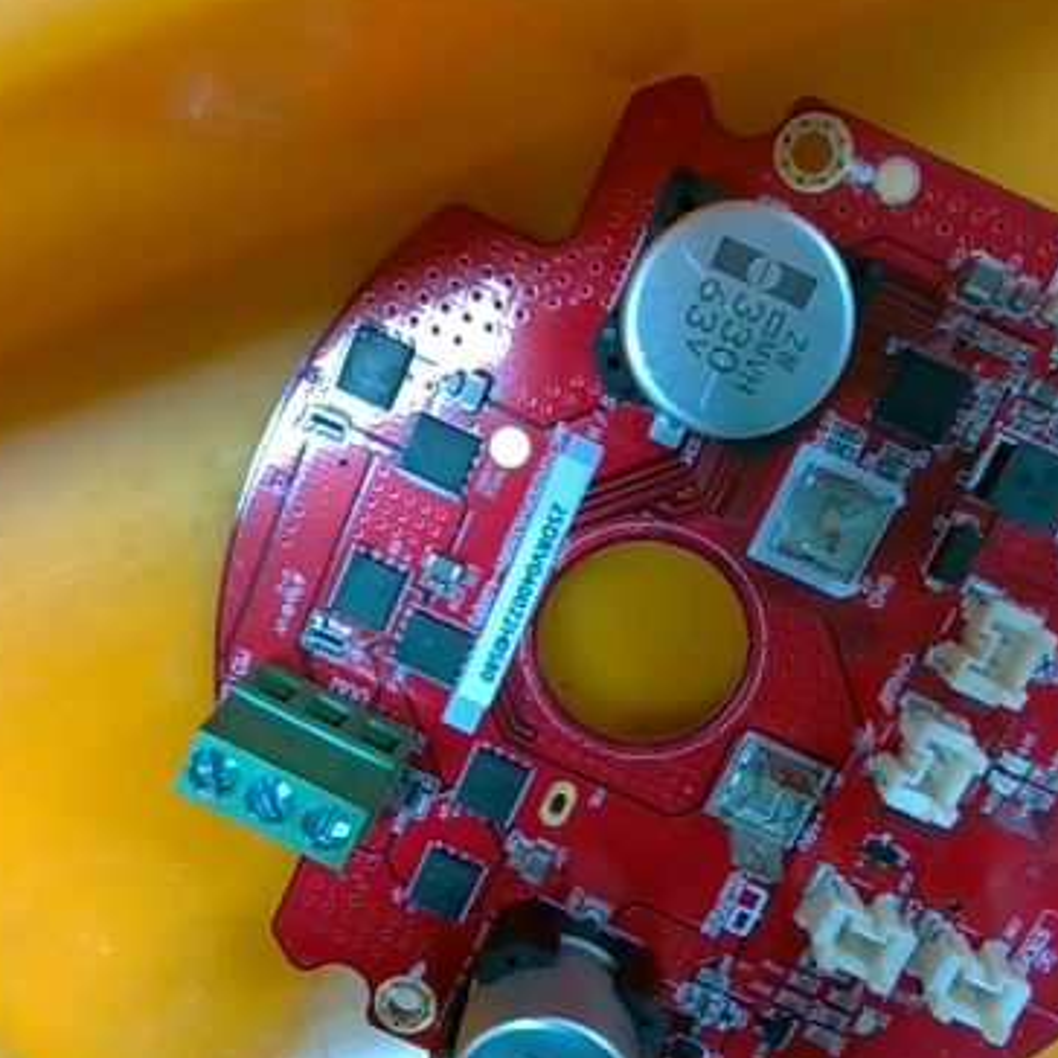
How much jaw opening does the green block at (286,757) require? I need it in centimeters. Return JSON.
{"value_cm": 1.5}
